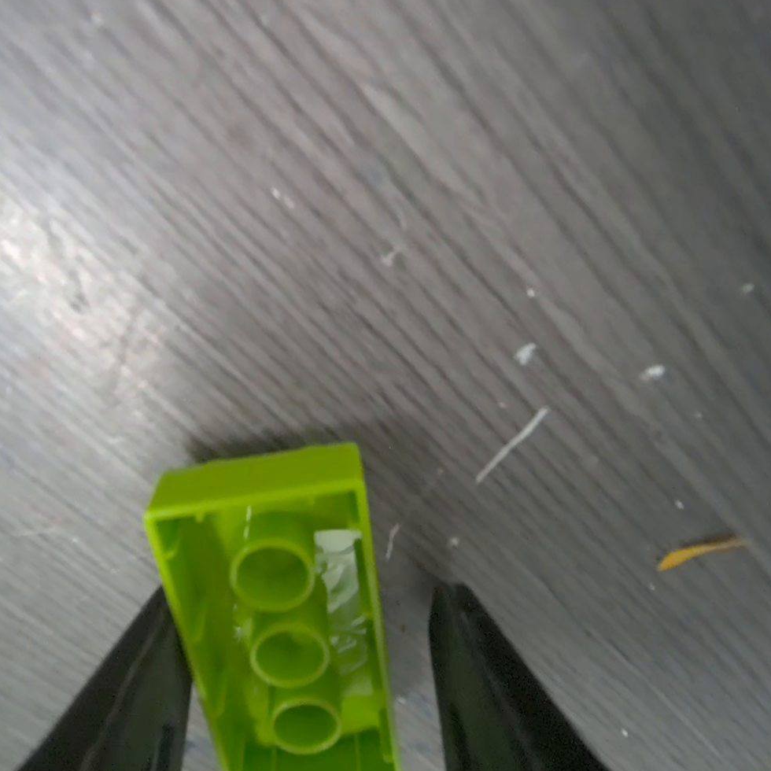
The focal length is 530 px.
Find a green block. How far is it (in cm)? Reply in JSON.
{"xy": [290, 632], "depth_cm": 8.5}
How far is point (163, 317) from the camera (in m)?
0.080
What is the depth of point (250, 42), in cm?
6.9
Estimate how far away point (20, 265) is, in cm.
7.7
